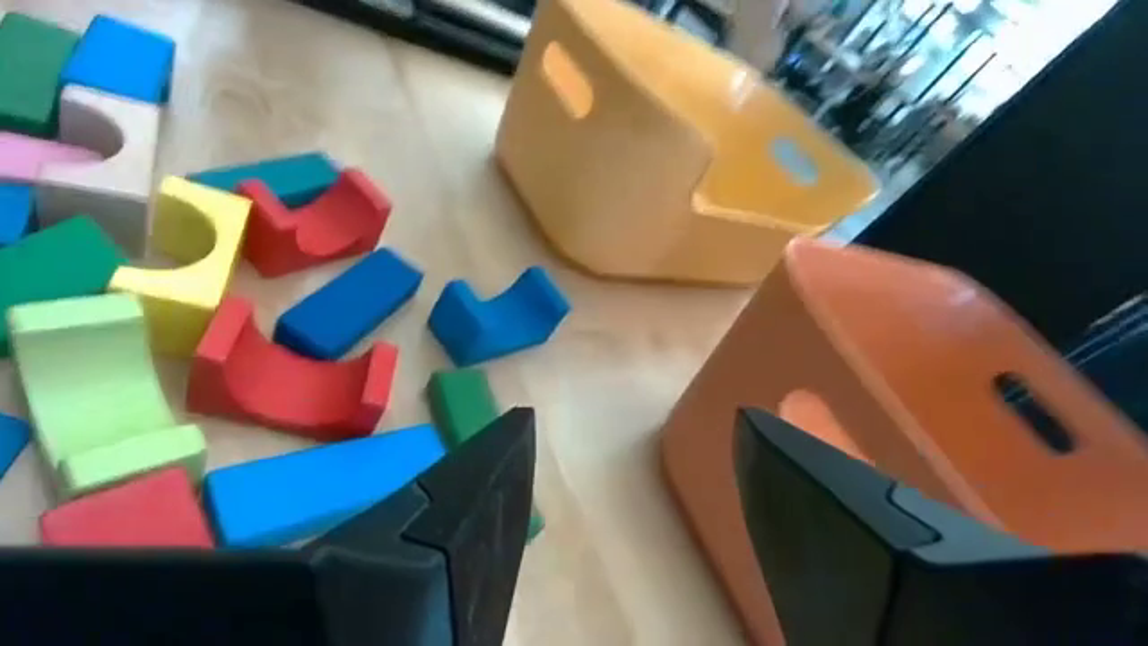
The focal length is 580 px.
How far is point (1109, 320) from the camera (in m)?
1.11
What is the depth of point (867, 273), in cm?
31.3
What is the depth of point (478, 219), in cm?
35.7
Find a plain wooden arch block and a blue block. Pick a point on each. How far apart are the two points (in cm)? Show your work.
Plain wooden arch block: pixel (110, 124), depth ≈ 22.0 cm
Blue block: pixel (479, 329), depth ≈ 25.2 cm
Difference in the image plane ≈ 15.7 cm
Depth difference = 25.2 − 22.0 = 3.2 cm
Distance = √(difference in the image plane² + depth difference²) = √(15.7² + 3.2²) = 16.0 cm
